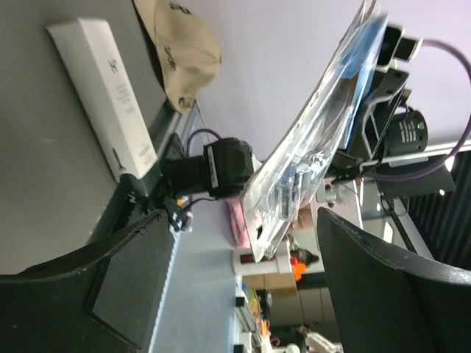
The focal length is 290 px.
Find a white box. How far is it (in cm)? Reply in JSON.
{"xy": [85, 44], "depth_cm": 26.6}
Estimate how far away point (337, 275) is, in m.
0.112
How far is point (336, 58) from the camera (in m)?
0.174
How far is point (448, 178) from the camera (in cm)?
83.2
